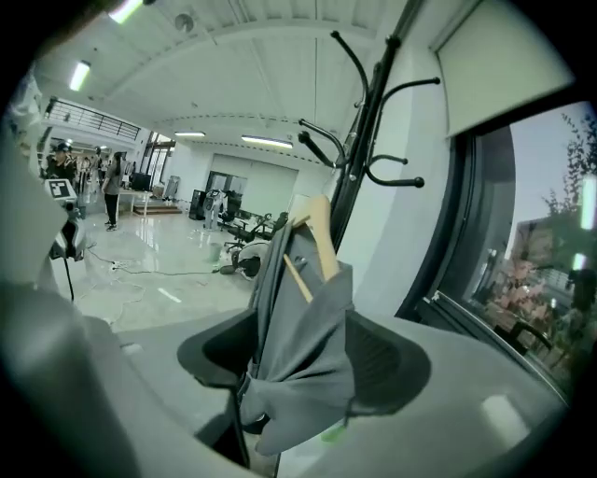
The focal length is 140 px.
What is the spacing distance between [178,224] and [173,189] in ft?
8.336

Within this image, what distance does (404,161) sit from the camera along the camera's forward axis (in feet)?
1.160

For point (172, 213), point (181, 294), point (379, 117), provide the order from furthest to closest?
point (172, 213)
point (181, 294)
point (379, 117)

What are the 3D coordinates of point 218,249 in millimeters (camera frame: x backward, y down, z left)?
(-2349, 207, 1473)

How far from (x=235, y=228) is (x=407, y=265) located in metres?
3.069

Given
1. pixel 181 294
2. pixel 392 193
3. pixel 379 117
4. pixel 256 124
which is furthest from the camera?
pixel 256 124

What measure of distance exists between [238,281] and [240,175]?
12.786ft

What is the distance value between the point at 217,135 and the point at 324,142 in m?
3.425

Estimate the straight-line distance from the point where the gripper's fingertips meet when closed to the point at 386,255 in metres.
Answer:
0.487

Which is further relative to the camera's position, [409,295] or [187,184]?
[187,184]

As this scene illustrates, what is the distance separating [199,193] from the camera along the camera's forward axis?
169.55 inches

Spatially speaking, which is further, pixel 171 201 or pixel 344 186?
pixel 171 201

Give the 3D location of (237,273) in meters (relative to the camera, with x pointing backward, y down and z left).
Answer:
(-2.196, 0.578, 1.038)

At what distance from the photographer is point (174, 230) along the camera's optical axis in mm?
2865

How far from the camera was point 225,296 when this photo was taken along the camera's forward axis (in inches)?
62.22

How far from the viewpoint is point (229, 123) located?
244.1 centimetres

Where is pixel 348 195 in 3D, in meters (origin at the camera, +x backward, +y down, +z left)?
(-0.281, -0.090, -0.102)

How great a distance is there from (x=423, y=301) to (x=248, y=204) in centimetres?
489.8

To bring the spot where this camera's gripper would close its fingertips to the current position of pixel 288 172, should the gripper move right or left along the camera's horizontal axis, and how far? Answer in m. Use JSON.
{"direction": "left", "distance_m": 0.348}

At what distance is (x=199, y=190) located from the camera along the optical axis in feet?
14.278

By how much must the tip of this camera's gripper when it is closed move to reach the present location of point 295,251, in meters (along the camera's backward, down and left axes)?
(-0.196, -0.024, 0.003)

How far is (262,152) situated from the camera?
4.140 meters

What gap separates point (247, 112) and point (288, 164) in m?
2.108

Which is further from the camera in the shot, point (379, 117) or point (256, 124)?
point (256, 124)

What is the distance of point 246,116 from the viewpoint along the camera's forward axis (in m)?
2.329

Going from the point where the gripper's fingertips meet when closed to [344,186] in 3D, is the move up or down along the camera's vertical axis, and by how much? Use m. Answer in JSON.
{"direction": "up", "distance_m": 0.164}

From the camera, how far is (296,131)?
2.387m
